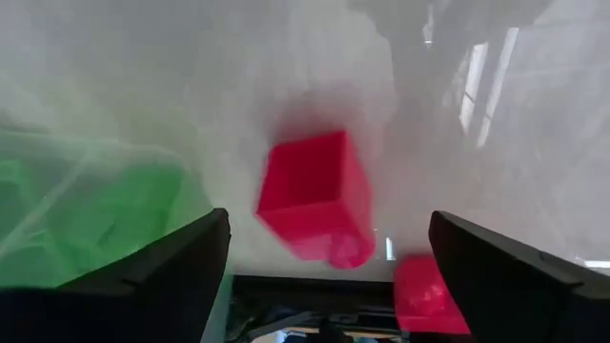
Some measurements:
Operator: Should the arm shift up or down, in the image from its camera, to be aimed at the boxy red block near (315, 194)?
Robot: up
